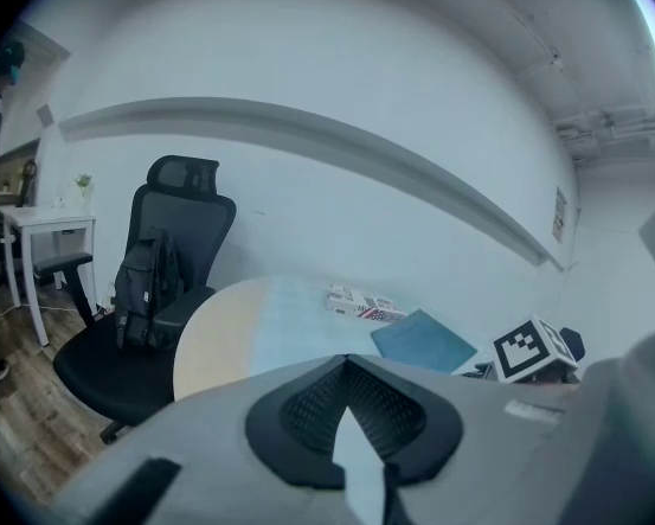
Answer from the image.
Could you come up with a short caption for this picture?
A fisheye view of a white-walled room with an office chair, a rounded table and a gripper in the foreground.
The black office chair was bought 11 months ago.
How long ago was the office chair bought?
The office chair was bought 11 months ago.
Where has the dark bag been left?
It is resting on the seat of the black office chair.
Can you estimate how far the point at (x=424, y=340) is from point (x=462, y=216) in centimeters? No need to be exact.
108
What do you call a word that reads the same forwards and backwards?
It is called a palindrome.
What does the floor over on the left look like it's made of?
It looks like wood or wood-effect planks.
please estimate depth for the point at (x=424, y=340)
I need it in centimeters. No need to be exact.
34
